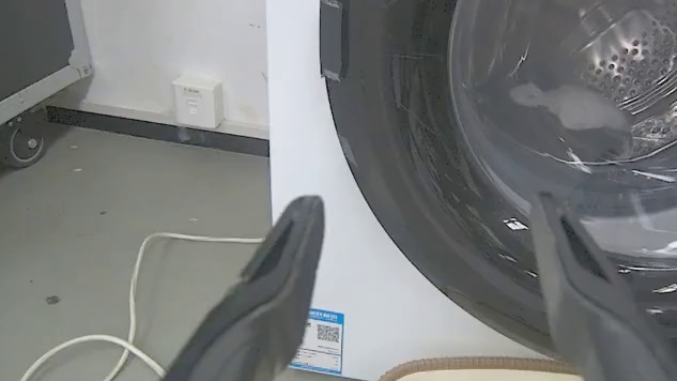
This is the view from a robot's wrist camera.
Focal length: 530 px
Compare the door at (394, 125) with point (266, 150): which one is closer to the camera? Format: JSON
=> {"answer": "door at (394, 125)"}
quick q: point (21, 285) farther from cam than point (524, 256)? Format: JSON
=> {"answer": true}
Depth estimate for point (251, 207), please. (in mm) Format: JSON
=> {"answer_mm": 1047}
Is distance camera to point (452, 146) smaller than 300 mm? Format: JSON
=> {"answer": false}
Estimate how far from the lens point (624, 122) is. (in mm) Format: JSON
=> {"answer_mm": 437}
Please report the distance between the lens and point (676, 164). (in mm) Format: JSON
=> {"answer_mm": 436}
